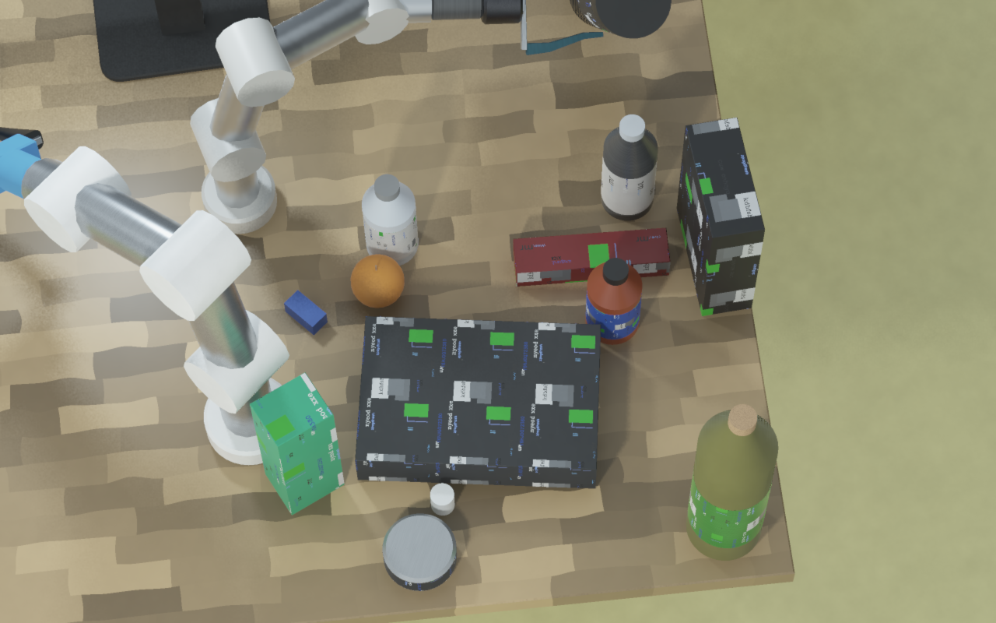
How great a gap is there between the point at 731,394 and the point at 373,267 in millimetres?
452

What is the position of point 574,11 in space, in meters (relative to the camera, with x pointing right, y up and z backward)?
(0.094, 0.368, -3.318)

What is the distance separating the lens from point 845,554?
4.132 m

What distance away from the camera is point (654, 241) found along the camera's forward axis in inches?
128.75

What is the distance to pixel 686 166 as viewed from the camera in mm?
3189

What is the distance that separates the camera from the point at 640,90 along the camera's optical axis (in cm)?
340.5

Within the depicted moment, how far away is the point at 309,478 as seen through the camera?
309.8 cm

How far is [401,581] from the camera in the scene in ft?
10.158

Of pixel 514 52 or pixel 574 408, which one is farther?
pixel 514 52

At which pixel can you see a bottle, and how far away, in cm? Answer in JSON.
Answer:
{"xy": [629, 170], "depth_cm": 321.2}

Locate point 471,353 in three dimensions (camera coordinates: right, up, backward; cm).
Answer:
(-3.1, -5.0, -318.2)

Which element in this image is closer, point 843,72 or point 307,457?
point 307,457

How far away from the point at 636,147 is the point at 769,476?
0.468 m

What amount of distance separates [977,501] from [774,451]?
52.11 inches

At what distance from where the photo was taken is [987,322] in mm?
4302

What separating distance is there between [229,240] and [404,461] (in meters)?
0.402

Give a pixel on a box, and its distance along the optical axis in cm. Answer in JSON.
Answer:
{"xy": [478, 403], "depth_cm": 315.4}

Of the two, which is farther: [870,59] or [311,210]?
[870,59]

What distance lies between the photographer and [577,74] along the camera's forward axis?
11.210 feet
